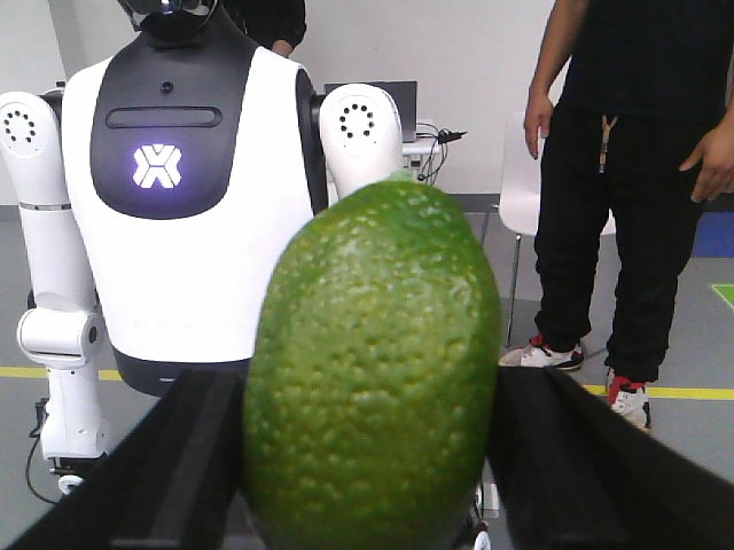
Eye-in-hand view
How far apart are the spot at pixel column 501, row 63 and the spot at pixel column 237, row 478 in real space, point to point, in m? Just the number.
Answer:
3.472
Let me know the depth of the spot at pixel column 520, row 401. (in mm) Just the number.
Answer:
102
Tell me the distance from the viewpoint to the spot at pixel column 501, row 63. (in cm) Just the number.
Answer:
328.2
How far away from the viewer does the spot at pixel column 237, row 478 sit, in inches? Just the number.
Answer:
4.3
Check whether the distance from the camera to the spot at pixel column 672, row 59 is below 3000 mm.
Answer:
yes
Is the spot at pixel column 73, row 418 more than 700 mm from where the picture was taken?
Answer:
yes
